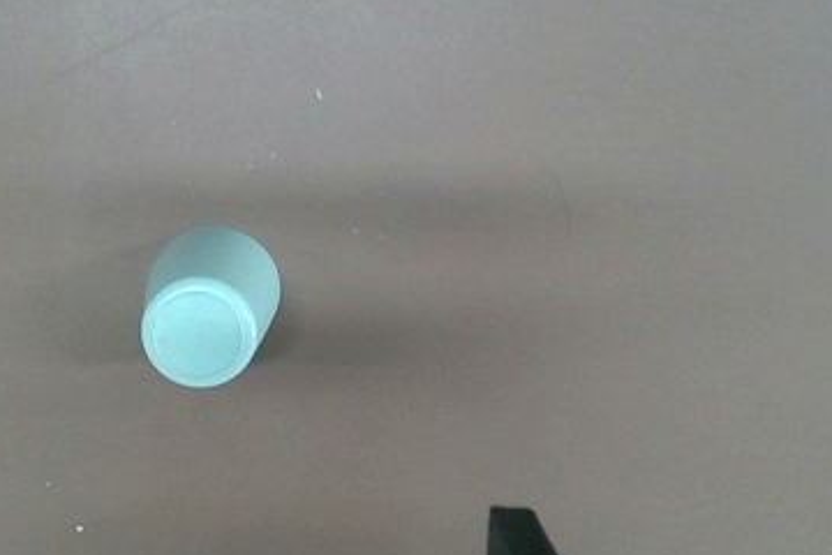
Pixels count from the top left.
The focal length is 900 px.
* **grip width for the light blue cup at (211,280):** 64 mm
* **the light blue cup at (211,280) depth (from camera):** 430 mm
